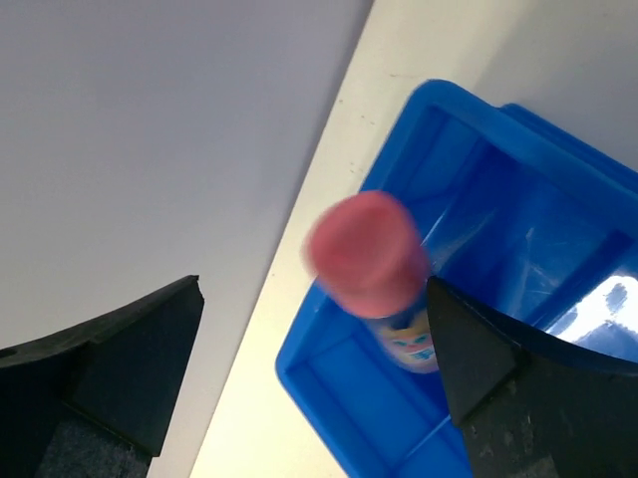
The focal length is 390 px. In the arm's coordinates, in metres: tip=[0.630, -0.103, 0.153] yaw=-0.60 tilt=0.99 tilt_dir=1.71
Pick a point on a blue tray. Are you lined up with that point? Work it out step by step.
Blue tray: at (525, 214)
Spot straight below the gripper: (463, 240)
Gap right in the picture ≈ 0.033 m
Gap up in the picture ≈ 0.019 m
Picture right, in the arm's axes = (cos(yaw), sin(yaw)) = (cos(-0.60), sin(-0.60)) = (0.825, -0.565)
Picture up, in the arm's axes = (-sin(yaw), cos(yaw)) = (0.565, 0.825)
Move = gap right * picture right + gap up * picture up = 0.033 * (0.825, -0.565) + 0.019 * (0.565, 0.825) = (0.038, -0.003) m
Target = tip + move = (0.630, -0.103) + (0.038, -0.003) = (0.668, -0.106) m
Length of the move = sqrt(0.038^2 + (-0.003)^2) = 0.038 m
Lined up (within 0.02 m)? 0.038 >= 0.02, so no
